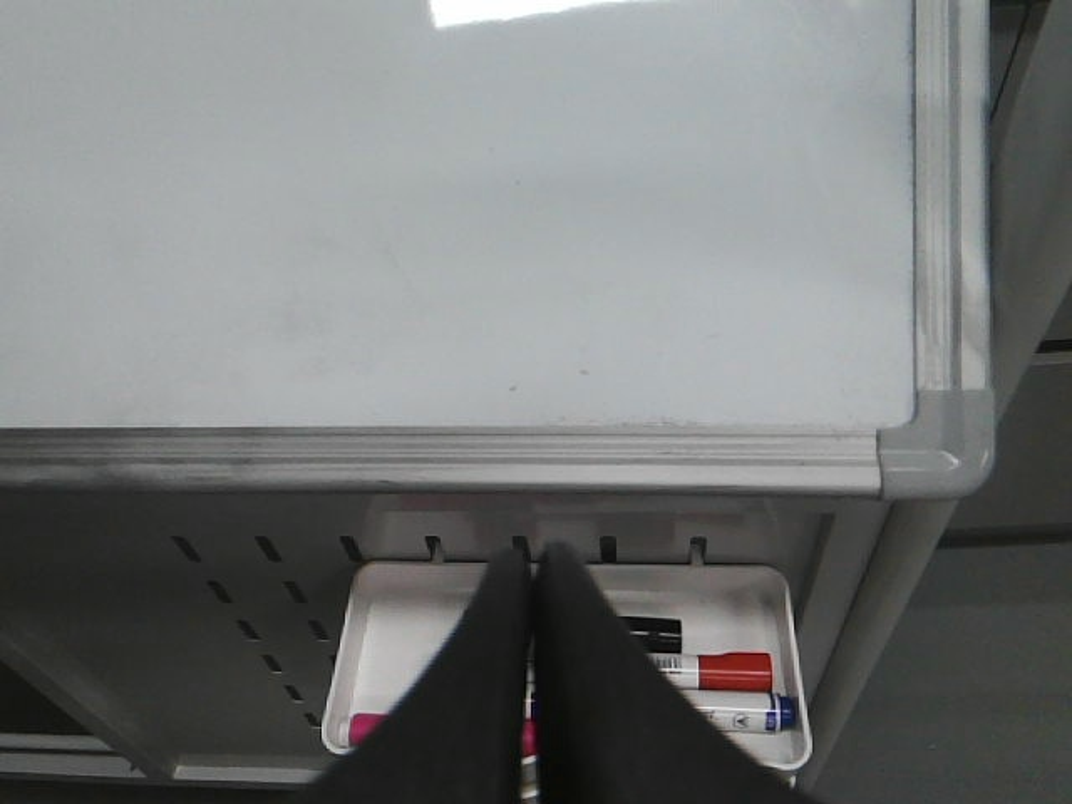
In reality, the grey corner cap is 3 centimeters wide.
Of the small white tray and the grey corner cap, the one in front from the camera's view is the grey corner cap.
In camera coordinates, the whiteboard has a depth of 26 centimeters.
